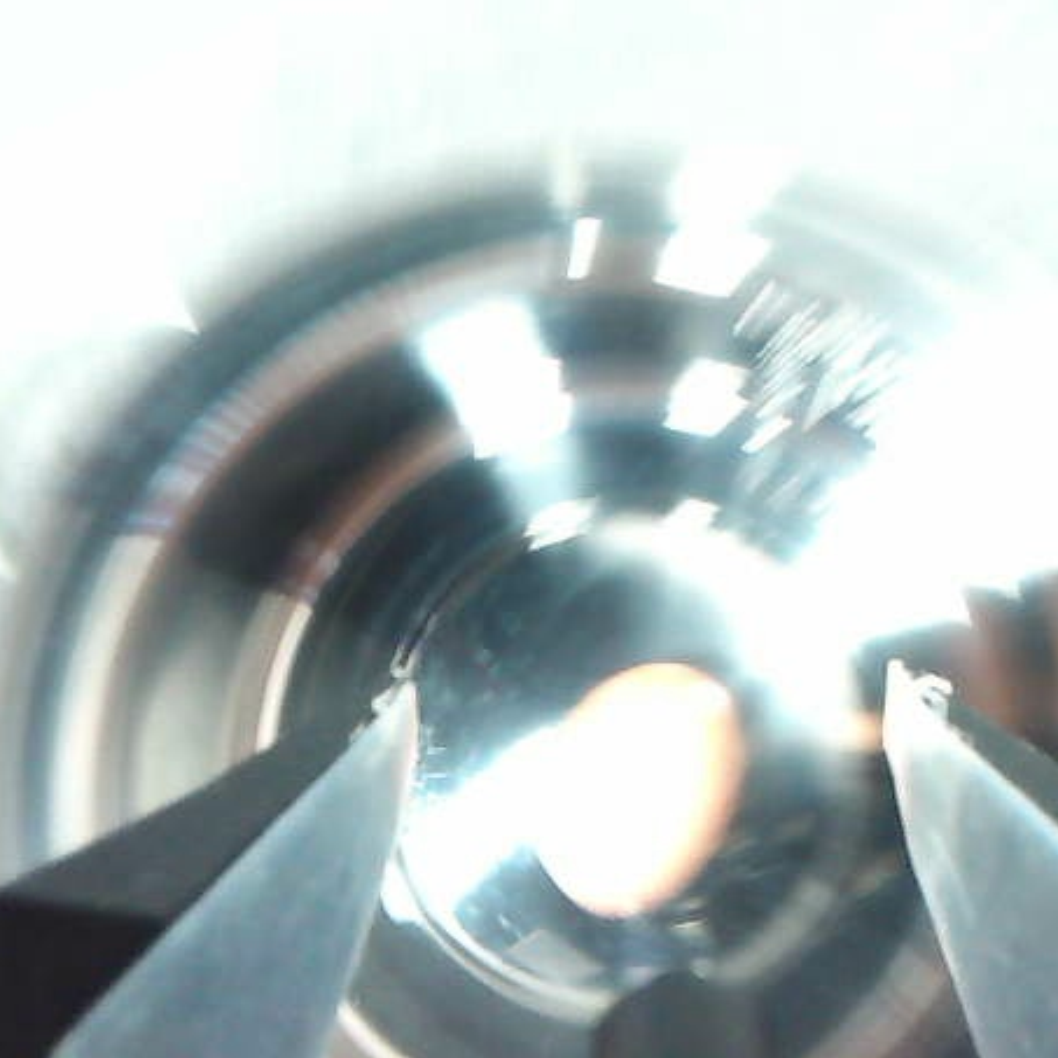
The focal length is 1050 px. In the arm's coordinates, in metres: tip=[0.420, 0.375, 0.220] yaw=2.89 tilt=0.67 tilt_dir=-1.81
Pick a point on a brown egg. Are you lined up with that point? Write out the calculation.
Brown egg: at (648, 755)
Spot straight below the gripper: (667, 759)
Offset right in the picture ≈ -0.005 m
Offset up in the picture ≈ 0.002 m
Picture right, in the arm's axes = (cos(yaw), sin(yaw)) = (cos(2.89), sin(2.89)) = (-0.969, 0.249)
Picture up, in the arm's axes = (-sin(yaw), cos(yaw)) = (-0.249, -0.969)
Move = offset right × picture right + offset up × picture up = -0.005 × (-0.969, 0.249) + 0.002 × (-0.249, -0.969) = (0.004, -0.003) m
New position = tip + move = (0.420, 0.375) + (0.004, -0.003) = (0.424, 0.372) m
Distance to move = √(0.004² + (-0.003)²) = 0.005 m
Lined up (within 0.02 m)? 0.005 < 0.02, so yes
